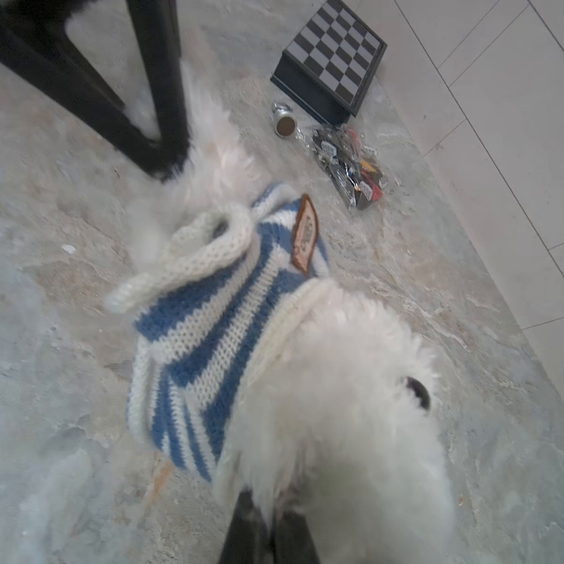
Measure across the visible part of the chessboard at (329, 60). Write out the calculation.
Actual size ≈ 12.3 cm
Edge pixels: (298, 34), (366, 91)
Size in pixels = √((366 − 298)² + (91 − 34)²) = 89 px
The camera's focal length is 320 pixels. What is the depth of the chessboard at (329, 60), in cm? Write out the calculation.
Depth = focal length × actual size ÷ size in pixels = 320 × 12.3 ÷ 89 = 44.2 cm
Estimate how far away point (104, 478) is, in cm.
21.4
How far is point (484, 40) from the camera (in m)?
0.485
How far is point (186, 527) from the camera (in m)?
0.224
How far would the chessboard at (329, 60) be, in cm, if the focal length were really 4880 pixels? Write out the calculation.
Depth = focal length × actual size ÷ size in pixels = 4880 × 12.3 ÷ 89 = 674.4 cm
